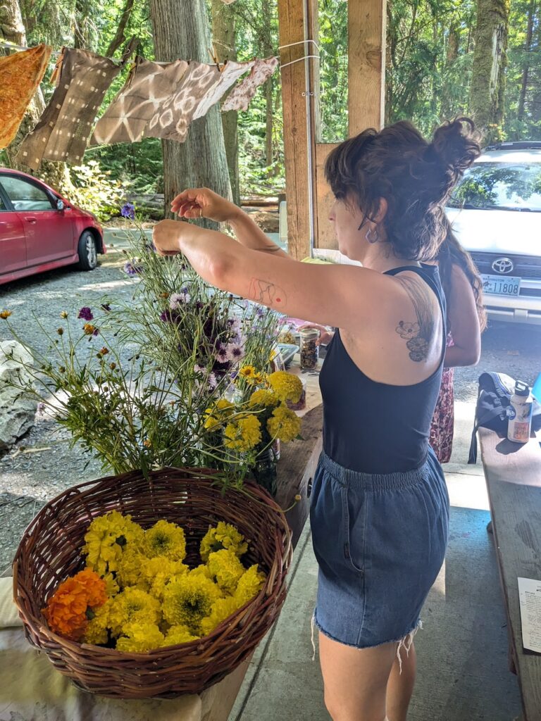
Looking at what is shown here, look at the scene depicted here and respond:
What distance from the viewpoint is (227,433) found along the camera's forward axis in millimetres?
1253

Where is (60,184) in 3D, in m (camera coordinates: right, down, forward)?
(-3.68, -3.08, 9.46)

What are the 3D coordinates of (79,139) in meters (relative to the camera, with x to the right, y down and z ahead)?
(-0.81, -0.95, 2.31)

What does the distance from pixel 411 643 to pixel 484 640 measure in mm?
910

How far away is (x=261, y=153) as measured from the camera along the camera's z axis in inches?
637

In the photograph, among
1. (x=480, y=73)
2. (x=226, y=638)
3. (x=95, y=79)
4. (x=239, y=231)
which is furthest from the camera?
(x=480, y=73)

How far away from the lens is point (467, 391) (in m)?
4.47

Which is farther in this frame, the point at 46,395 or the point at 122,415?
the point at 46,395

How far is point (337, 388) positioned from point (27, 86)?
6.25 feet

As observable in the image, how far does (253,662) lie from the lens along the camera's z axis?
207 centimetres

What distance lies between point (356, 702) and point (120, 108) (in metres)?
2.42

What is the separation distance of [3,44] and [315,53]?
74.8 inches

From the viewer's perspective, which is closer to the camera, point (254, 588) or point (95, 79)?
point (254, 588)

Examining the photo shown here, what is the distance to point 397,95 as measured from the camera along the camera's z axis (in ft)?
32.0

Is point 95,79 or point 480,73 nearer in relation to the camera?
point 95,79

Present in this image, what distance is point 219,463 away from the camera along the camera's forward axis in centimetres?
141

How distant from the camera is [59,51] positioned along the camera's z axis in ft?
7.27

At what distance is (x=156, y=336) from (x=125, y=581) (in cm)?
62

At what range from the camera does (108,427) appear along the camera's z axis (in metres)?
1.23

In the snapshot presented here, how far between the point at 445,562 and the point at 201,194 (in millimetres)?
1978

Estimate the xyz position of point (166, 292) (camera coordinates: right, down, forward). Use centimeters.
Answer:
(-29, -19, 152)

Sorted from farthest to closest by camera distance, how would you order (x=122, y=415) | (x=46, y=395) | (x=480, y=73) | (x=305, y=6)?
1. (x=480, y=73)
2. (x=46, y=395)
3. (x=305, y=6)
4. (x=122, y=415)

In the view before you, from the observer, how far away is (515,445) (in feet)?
7.89
